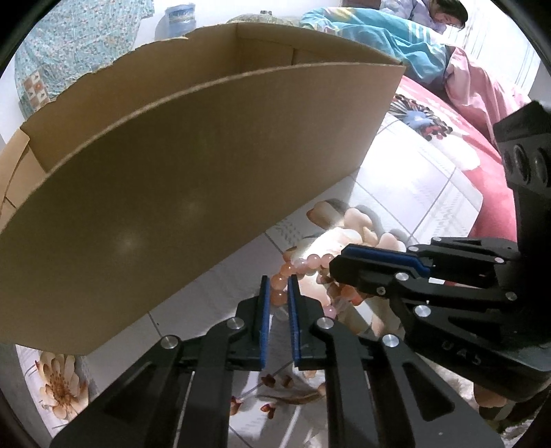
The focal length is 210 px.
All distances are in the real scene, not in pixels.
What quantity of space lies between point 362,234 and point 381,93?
0.103 meters

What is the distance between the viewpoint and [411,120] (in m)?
0.229

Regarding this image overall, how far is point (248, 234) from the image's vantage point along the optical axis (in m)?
0.132

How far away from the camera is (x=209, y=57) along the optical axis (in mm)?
182

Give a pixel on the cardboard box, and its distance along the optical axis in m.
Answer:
(172, 172), 0.055 m

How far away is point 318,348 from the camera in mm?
67

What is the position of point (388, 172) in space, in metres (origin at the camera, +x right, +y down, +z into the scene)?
(0.113, -0.060, 0.185)

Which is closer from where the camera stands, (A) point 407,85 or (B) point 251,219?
(B) point 251,219

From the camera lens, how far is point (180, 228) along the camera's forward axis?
0.079m

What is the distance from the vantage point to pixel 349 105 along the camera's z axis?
0.089m

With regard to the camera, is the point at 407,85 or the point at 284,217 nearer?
the point at 284,217

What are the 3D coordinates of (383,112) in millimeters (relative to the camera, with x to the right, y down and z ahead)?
(79, -89, 124)

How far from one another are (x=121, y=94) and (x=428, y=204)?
0.337 metres

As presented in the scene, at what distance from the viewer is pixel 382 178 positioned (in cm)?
18.2

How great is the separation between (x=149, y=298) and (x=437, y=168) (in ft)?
0.954

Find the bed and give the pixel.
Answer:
[488, 166]

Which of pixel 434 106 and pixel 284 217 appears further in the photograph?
pixel 434 106

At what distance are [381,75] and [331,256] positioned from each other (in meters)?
0.121

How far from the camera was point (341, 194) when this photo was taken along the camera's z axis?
0.171 m

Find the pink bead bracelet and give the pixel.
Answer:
(310, 275)
